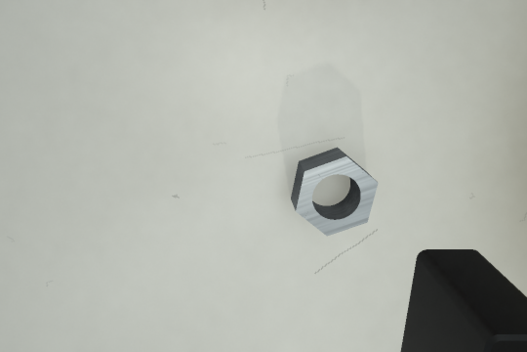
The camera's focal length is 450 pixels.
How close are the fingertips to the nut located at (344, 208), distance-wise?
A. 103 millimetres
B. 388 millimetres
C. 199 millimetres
A
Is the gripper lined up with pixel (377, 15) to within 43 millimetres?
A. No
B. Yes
A
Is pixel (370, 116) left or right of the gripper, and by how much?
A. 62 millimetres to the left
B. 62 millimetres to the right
B
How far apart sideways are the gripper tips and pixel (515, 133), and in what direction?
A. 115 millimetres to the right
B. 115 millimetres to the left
A
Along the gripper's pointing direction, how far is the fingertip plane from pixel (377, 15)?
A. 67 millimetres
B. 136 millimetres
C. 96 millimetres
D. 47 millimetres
C
